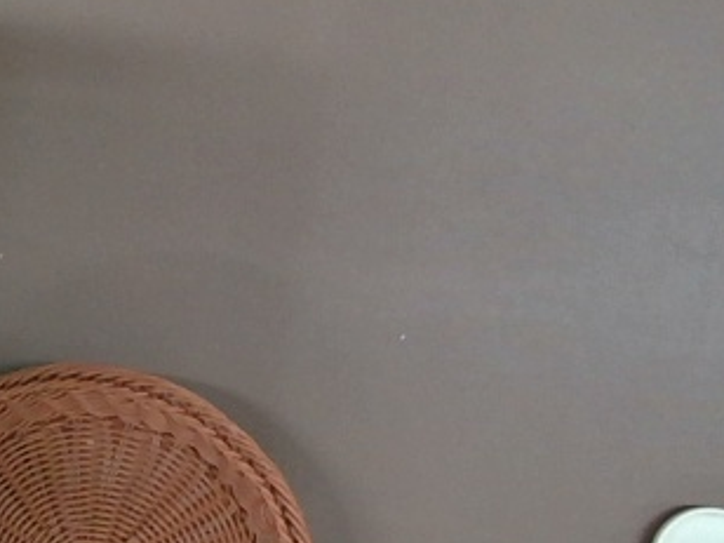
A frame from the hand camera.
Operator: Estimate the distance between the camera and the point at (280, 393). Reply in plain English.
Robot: In camera coordinates, the point at (280, 393) has a depth of 58.7 centimetres.
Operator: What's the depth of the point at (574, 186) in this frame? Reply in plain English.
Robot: In this image, the depth of the point at (574, 186) is roughly 60.3 centimetres.
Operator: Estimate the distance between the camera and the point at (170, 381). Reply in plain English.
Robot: The depth of the point at (170, 381) is 58.1 centimetres.
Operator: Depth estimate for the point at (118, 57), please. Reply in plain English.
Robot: Relative to the camera, the point at (118, 57) sits at a depth of 58.4 centimetres.
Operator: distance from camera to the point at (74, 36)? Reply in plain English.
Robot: The z-distance from the camera to the point at (74, 36) is 58.2 centimetres.
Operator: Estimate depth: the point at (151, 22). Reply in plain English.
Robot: In this image, the depth of the point at (151, 22) is roughly 58.6 centimetres.
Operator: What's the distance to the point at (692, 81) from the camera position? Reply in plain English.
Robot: The point at (692, 81) lies at roughly 60.9 centimetres from the camera.
